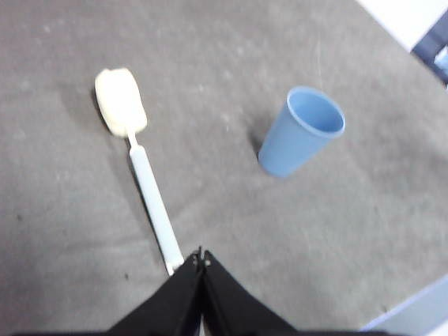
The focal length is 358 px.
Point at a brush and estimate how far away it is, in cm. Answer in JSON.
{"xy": [147, 185], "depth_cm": 41.1}
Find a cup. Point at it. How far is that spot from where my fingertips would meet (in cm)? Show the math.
Where the fingertips would meet: pixel (200, 262), depth ≈ 13.3 cm
Cup: pixel (301, 131), depth ≈ 42.8 cm
Ahead = object depth − fingertip depth = 42.8 − 13.3 = 29.5 cm
Right of the fingertips ≈ 12.0 cm
Down from the fingertips ≈ -9.7 cm
Total distance = √(ahead² + right² + down²) = √(29.5² + 12.0² + (-9.7)²) = 33.3 cm
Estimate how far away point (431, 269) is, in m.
0.509
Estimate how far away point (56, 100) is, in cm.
45.9
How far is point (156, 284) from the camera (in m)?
0.367
